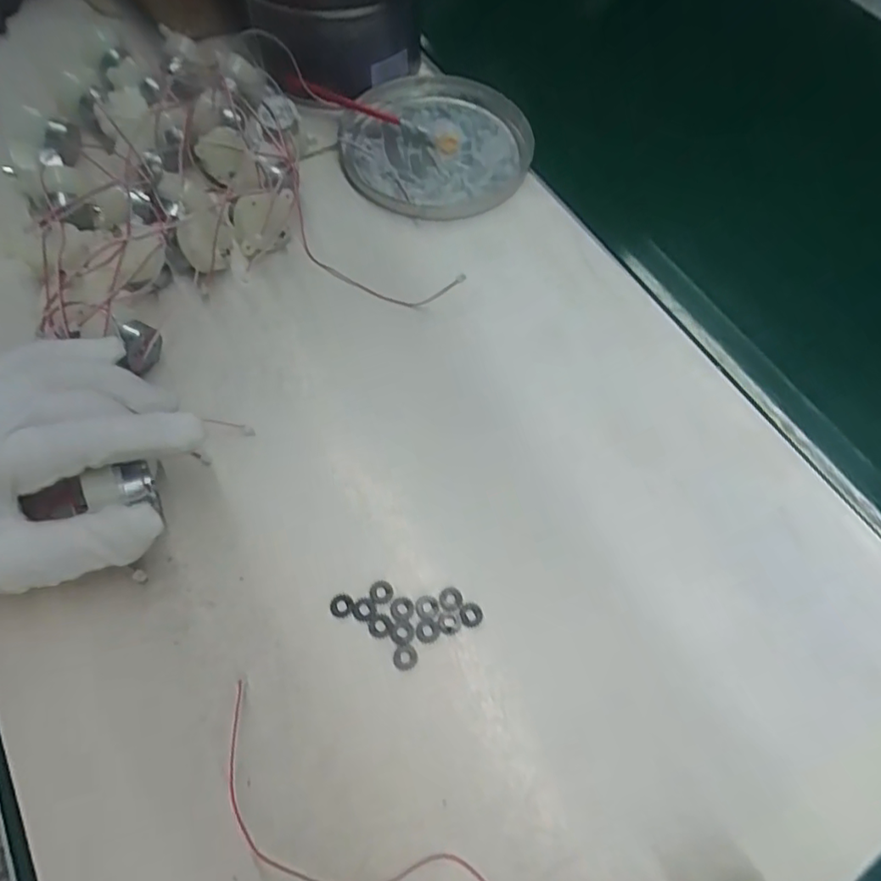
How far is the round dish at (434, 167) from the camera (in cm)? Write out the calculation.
Edges: (338, 145), (534, 145)
Actual size ≈ 14.0 cm
Size in the image = 534 - 338 = 196 px
Focal length ≈ 560 px
Distance from the camera = focal length * actual size / size in the image = 560 * 14.0 / 196 = 40.0 cm
